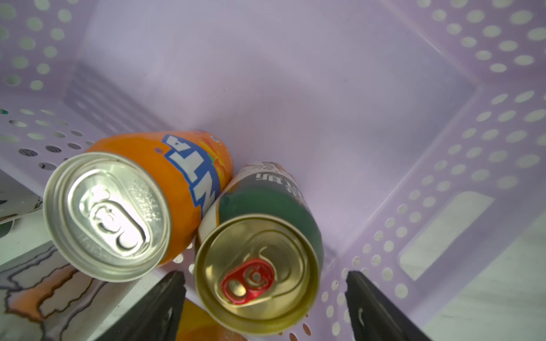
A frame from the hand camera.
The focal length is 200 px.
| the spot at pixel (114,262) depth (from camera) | 3.3 inches |
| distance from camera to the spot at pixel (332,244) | 8.1 inches |
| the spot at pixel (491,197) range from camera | 5.1 inches |
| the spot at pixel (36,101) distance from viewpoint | 6.4 inches |
